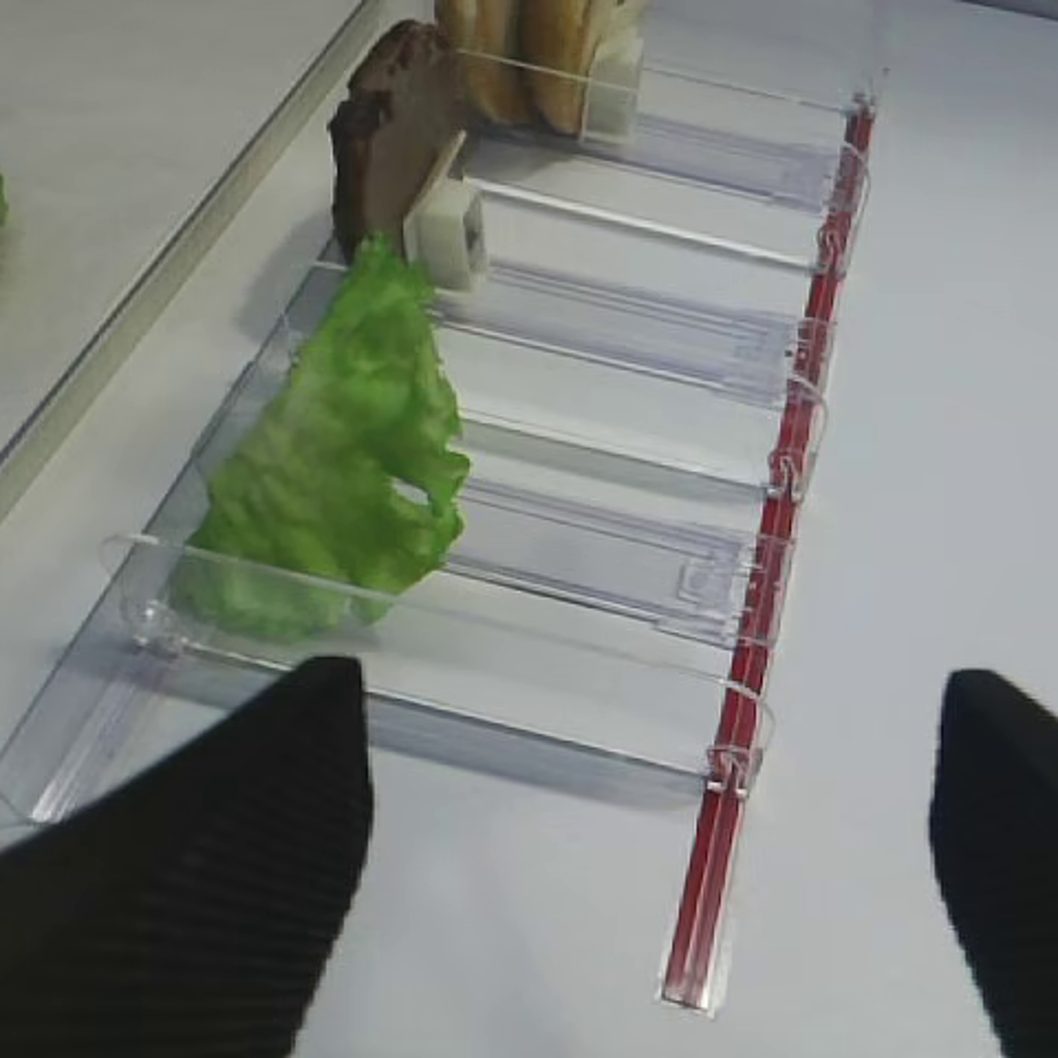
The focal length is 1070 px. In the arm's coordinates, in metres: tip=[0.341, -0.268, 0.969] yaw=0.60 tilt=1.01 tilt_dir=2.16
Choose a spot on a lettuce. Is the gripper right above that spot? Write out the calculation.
Lettuce: at (340, 483)
Where the gripper would land: (635, 1018)
Error right in the picture ~ -0.081 m
Error up in the picture ~ 0.117 m
Picture right, in the arm's axes = (cos(yaw), sin(yaw)) = (cos(0.60), sin(0.60)) = (0.825, 0.565)
Picture up, in the arm's axes = (-sin(yaw), cos(yaw)) = (-0.565, 0.825)
Move = error right * picture right + error up * picture up = -0.081 * (0.825, 0.565) + 0.117 * (-0.565, 0.825) = (-0.133, 0.051) m
Goal = tip + move = (0.341, -0.268) + (-0.133, 0.051) = (0.208, -0.217) m
Distance to move = sqrt((-0.133)**2 + 0.051**2) = 0.142 m
Lined up (within 0.02 m)? 0.142 >= 0.02, so no
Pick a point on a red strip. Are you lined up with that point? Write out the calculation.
Red strip: at (721, 810)
Where the gripper would land: (635, 1018)
Error right in the picture ~ 0.023 m
Error up in the picture ~ 0.052 m
Picture right, in the arm's axes = (cos(yaw), sin(yaw)) = (cos(0.60), sin(0.60)) = (0.825, 0.565)
Picture up, in the arm's axes = (-sin(yaw), cos(yaw)) = (-0.565, 0.825)
Move = error right * picture right + error up * picture up = 0.023 * (0.825, 0.565) + 0.052 * (-0.565, 0.825) = (-0.010, 0.056) m
Goal = tip + move = (0.341, -0.268) + (-0.010, 0.056) = (0.331, -0.212) m
Distance to move = sqrt((-0.010)**2 + 0.056**2) = 0.057 m
Lined up (within 0.02 m)? 0.057 >= 0.02, so no
